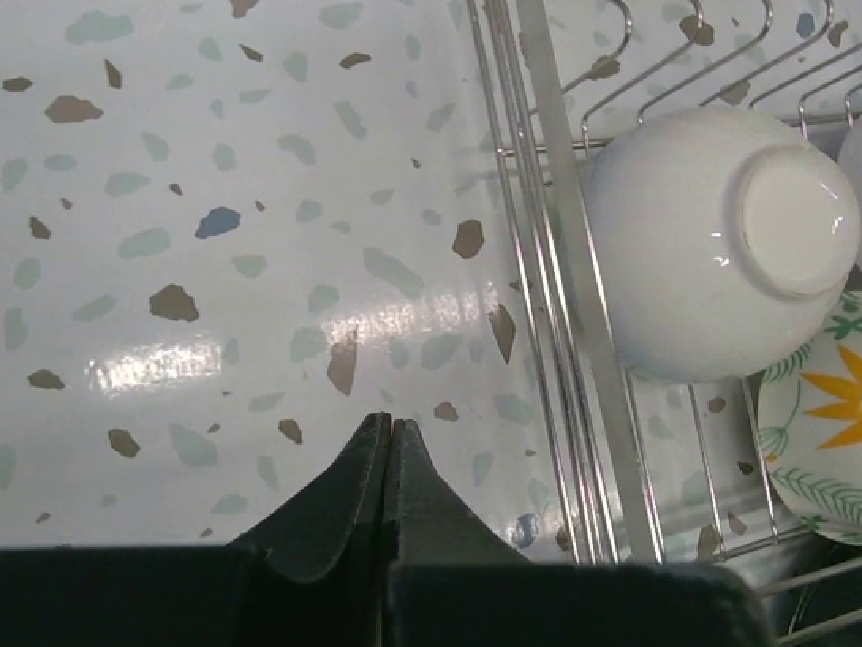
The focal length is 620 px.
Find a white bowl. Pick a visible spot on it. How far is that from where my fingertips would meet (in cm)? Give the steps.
Where the fingertips would meet: pixel (392, 431), depth ≈ 14.8 cm
White bowl: pixel (723, 220), depth ≈ 21.0 cm
Forward = object depth − fingertip depth = 21.0 − 14.8 = 6.2 cm
Right of the fingertips ≈ 11.0 cm
Down from the fingertips ≈ -6.2 cm
Total distance = √(forward² + right² + down²) = √(6.2² + 11.0² + (-6.2)²) = 14.1 cm
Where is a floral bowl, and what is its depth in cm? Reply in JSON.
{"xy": [839, 415], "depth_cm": 25.9}
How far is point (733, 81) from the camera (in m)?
0.33
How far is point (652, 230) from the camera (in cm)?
20.9
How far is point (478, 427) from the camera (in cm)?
28.1
